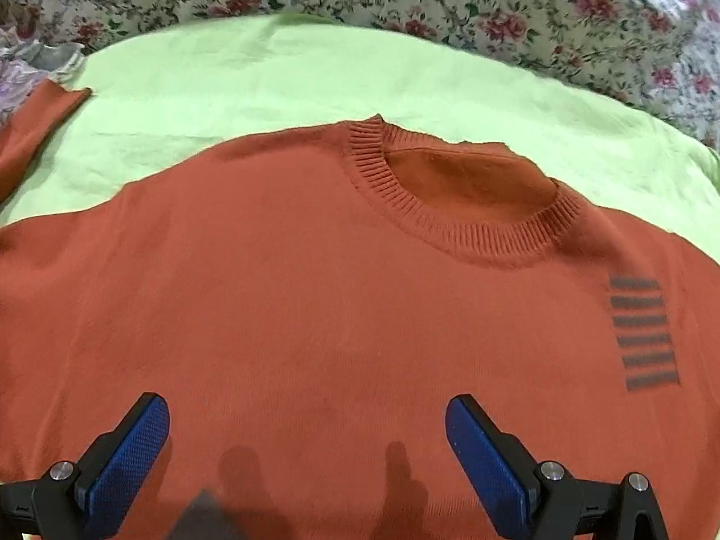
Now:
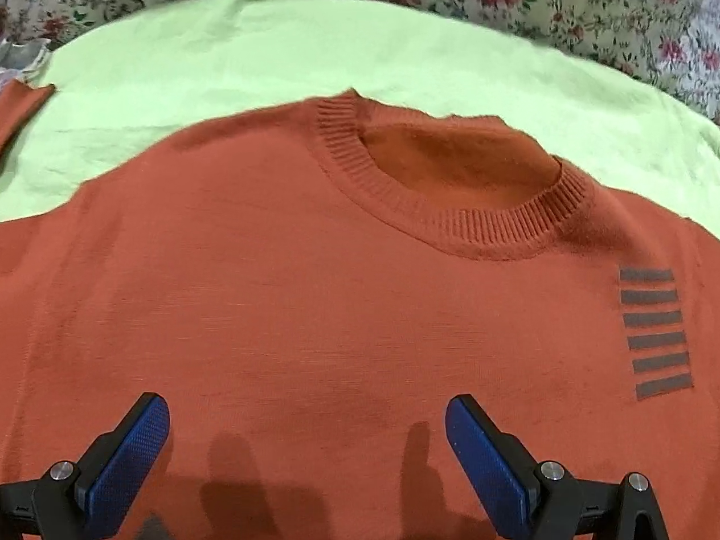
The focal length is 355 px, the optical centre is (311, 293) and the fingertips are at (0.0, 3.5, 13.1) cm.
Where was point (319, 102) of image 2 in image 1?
[350, 126]
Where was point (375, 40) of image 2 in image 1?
[394, 68]
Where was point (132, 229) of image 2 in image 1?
[180, 229]
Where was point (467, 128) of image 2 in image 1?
[477, 153]
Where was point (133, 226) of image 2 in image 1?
[181, 226]
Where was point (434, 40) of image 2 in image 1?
[447, 70]
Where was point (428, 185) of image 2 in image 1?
[443, 202]
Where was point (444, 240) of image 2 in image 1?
[456, 249]
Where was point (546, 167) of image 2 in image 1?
[545, 189]
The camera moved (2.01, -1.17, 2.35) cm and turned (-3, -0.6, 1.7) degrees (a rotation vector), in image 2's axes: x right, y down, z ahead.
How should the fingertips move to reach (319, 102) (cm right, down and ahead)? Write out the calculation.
Same point in image 1: (350, 126)
Lens distortion: too large to triangulate
Depth by eye ≈ 19.7 cm
Right of the camera ≈ 0.5 cm
Down from the camera ≈ -11.8 cm
Offset = (right, down, depth) - fingertips = (0.5, -11.8, 19.7) - (0.0, 3.5, 13.1) = (0.5, -15.3, 6.6) cm
If I closed now, would that point be between the fingertips? no
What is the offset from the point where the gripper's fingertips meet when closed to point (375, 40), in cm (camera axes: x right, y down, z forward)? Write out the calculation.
Same point in image 1: (394, 68)
Lens distortion: too large to triangulate
Depth by eye ≈ 21.9 cm
Right of the camera ≈ 4.9 cm
Down from the camera ≈ -19.5 cm
Offset = (right, down, depth) - fingertips = (4.9, -19.5, 21.9) - (0.0, 3.5, 13.1) = (4.9, -23.0, 8.8) cm
If I closed now, would that point be between the fingertips? no
